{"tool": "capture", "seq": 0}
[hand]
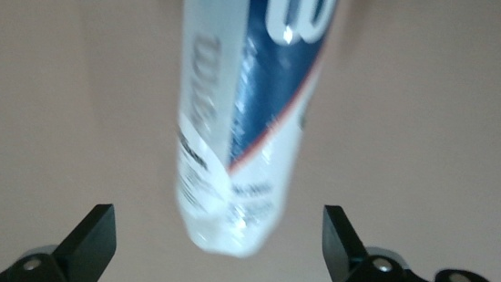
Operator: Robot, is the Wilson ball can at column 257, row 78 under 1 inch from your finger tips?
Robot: No.
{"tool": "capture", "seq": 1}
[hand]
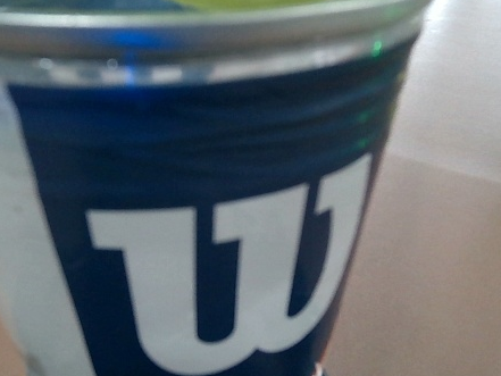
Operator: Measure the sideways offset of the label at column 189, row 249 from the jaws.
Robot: Right: 0.3 inches.
